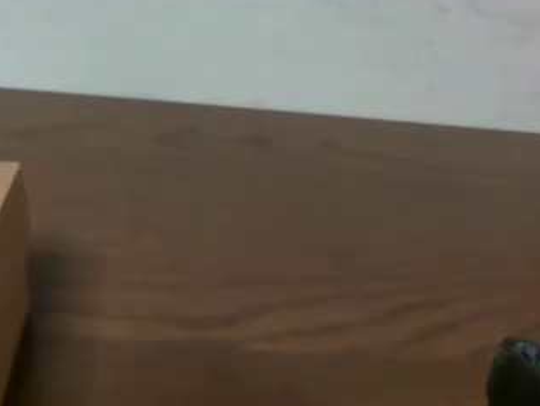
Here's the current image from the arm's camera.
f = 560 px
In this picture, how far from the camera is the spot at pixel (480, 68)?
25.2 in.

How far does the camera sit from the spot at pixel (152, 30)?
22.4 in.

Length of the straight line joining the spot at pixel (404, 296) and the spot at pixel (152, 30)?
14.5 in.

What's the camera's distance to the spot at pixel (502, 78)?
25.6 in.

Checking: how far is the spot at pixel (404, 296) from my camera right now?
15.6 in.

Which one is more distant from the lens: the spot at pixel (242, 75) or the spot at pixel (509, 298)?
The spot at pixel (242, 75).

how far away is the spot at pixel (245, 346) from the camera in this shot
13.1 in.

